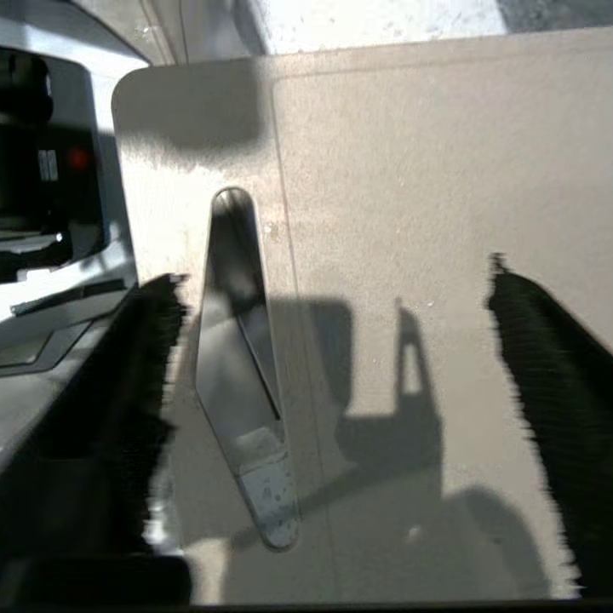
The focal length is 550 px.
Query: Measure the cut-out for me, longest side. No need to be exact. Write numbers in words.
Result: Thirteen centimetres.
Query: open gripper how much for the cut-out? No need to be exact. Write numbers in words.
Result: Three centimetres.
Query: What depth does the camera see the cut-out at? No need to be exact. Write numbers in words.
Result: Twenty-three centimetres.
